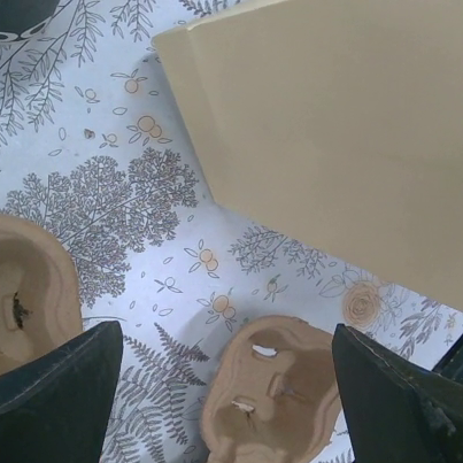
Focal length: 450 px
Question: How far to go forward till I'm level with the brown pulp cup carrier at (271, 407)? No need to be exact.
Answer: 7 centimetres.

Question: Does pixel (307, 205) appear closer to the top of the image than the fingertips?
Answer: Yes.

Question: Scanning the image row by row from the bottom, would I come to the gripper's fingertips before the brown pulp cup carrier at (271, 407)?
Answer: No.

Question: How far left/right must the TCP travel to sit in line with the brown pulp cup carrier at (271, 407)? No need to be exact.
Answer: Right 3 centimetres.

